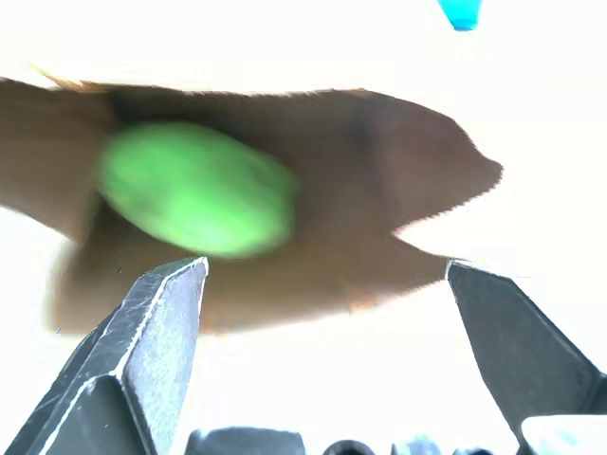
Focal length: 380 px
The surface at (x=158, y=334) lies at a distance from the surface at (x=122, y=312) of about 8 mm.
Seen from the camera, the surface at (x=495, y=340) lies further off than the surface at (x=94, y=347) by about 22 mm.
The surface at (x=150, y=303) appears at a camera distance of 70 mm.
